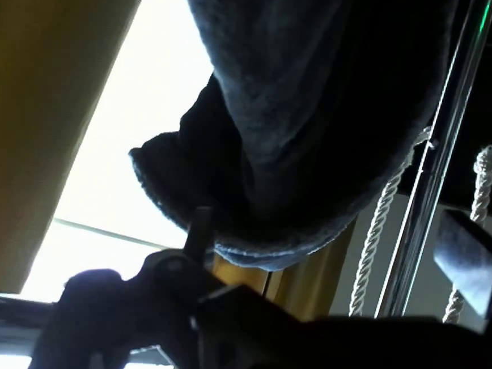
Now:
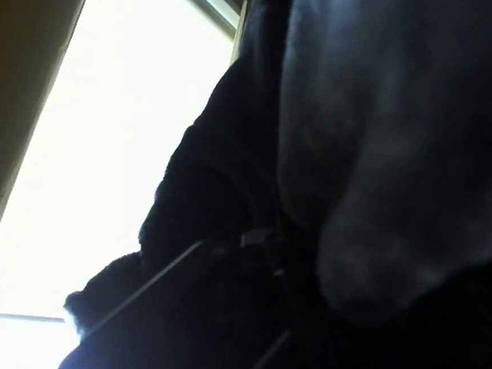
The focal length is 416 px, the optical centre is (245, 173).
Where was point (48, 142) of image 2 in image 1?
[121, 82]
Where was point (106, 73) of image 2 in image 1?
[174, 23]
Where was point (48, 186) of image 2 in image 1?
[119, 121]
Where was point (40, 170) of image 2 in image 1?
[113, 107]
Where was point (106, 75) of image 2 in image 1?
[174, 25]
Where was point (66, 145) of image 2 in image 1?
[136, 86]
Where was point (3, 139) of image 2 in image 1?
[88, 73]
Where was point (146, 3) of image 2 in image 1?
out of view
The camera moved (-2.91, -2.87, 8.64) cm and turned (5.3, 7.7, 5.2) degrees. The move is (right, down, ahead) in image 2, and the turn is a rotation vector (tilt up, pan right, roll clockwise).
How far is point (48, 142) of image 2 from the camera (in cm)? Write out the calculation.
In image 1: (121, 82)
Lens distortion: small
With the camera's turn undone = (121, 82) rotated by (-5.3, -7.7, -5.2) degrees = (53, 133)
Shift in y = 133 - 142 = -9 px, too small to triangulate
Estimated depth ≈ 88.0 cm
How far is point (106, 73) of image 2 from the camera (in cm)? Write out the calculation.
In image 1: (174, 23)
Lens distortion: small
With the camera's turn undone = (174, 23) rotated by (-5.3, -7.7, -5.2) degrees = (106, 70)
Shift in y = 70 - 73 = -3 px, too small to triangulate
Estimated depth ≈ 96.8 cm
